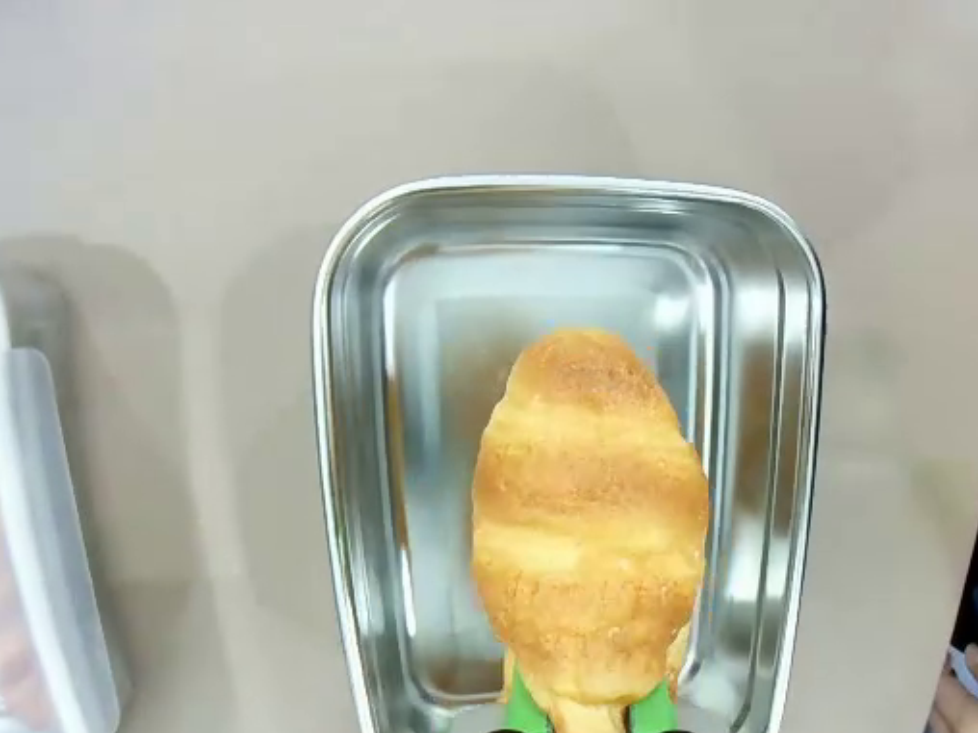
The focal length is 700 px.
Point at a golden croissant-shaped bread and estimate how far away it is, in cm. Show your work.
Position in the image: (591, 495)
Edge pixels: (474, 575), (701, 575)
Size in pixels = 701 − 474 = 227 px
Actual size ≈ 3.9 cm
Distance = focal length × actual size ÷ size in pixels = 700 × 3.9 ÷ 227 = 12.0 cm
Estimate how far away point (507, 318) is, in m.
0.210
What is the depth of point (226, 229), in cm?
18.5
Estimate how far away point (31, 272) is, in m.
0.172
